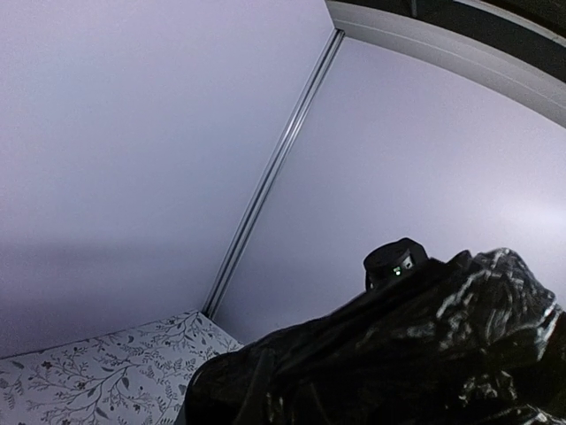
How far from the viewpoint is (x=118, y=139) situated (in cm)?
40.9

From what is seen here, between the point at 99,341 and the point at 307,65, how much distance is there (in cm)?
84.2

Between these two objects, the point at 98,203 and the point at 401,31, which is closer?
the point at 98,203

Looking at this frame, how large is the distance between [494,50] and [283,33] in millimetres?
2078

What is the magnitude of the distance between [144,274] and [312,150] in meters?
0.528

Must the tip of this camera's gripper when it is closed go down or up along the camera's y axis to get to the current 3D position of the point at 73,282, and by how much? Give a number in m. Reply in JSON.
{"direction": "down", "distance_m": 0.076}

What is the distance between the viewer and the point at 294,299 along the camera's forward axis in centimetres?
79.8

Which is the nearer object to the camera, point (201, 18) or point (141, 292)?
point (201, 18)

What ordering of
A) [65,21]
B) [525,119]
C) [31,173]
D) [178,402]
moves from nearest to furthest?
[65,21] < [31,173] < [178,402] < [525,119]

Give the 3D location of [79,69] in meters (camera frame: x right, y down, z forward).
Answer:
(-0.259, -0.179, 0.300)

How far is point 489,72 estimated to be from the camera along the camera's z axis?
6.125 ft

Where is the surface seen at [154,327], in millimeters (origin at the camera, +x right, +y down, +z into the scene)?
(-313, 294, 665)

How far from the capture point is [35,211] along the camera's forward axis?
1.074ft

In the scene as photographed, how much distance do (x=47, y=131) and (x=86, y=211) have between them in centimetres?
15.0

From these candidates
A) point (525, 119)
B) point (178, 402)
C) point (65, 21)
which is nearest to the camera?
point (65, 21)

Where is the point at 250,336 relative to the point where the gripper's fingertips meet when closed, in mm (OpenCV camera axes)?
(-89, 327, 748)

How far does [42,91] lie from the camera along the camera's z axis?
271 mm

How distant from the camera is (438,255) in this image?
660 mm

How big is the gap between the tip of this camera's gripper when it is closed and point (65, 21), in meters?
0.409

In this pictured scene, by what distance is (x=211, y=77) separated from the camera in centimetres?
50.8

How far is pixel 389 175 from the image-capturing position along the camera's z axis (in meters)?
0.721

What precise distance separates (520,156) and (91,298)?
1.017m

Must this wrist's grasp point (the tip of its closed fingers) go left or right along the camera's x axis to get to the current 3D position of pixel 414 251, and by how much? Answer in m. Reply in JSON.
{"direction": "right", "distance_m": 0.151}

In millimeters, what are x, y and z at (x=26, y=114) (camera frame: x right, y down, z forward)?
(-310, -115, 266)

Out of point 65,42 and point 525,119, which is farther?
point 525,119

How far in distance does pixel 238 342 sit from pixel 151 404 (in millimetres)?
357

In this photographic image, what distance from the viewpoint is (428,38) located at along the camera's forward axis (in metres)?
2.025
